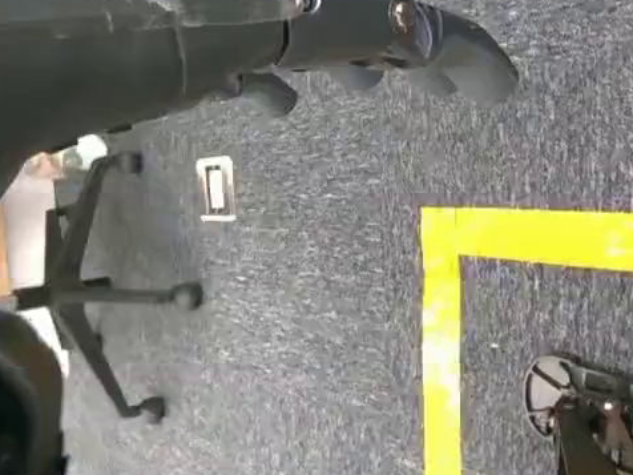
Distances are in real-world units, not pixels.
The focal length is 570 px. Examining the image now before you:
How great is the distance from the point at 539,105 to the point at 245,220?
1.890ft

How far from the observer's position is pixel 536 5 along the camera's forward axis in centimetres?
59.2

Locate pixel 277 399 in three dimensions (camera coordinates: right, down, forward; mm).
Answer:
(-67, 286, 1013)

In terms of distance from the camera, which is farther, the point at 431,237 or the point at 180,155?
the point at 180,155

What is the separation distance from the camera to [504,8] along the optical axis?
2.033 feet

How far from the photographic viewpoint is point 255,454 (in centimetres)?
107.7

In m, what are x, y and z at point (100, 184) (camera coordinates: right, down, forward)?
(-0.485, -0.120, 1.332)

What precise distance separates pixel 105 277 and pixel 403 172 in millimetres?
1002

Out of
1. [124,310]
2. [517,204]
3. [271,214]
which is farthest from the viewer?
[124,310]

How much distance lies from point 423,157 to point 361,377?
34.4 cm

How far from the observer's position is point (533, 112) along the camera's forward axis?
0.607m

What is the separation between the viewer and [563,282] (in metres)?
0.599

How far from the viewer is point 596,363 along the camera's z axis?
1.894 ft

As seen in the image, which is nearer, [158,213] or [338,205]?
[338,205]

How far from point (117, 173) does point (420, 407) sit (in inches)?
37.43

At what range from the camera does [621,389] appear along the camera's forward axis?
54.9 centimetres

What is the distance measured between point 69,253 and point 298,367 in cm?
61.8

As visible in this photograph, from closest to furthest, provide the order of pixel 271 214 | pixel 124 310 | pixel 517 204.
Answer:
pixel 517 204
pixel 271 214
pixel 124 310

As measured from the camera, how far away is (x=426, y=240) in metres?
0.734

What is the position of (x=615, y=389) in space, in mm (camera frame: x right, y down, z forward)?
(304, 155, 552)

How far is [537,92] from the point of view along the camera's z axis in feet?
1.973

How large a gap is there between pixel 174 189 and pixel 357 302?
21.33 inches

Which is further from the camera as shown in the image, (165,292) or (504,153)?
(165,292)
